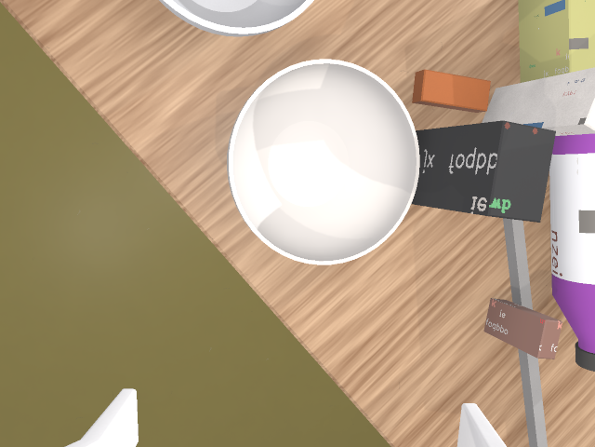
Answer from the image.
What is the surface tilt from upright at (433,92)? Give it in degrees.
90
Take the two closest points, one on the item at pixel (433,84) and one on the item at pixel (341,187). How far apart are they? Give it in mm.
30
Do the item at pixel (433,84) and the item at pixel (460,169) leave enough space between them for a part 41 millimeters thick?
Nope.
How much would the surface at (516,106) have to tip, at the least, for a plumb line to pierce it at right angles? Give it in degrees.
90
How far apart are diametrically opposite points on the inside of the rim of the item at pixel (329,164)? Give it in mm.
110
